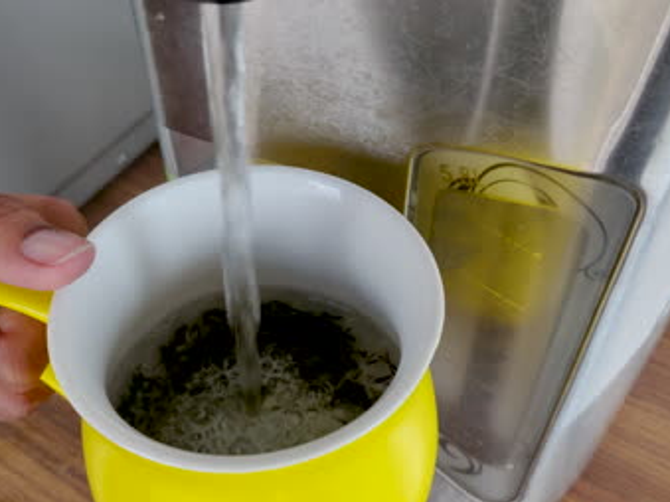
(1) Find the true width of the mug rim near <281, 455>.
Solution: 8.6 centimetres
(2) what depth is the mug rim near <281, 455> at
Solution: 26.3 centimetres
